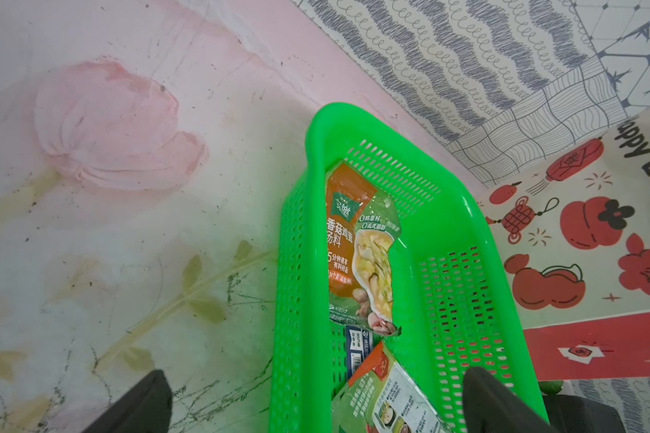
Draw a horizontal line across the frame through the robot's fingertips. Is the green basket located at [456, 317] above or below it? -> Above.
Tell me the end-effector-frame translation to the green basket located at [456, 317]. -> Right 6.1in, then down 6.3in, then forward 7.5in.
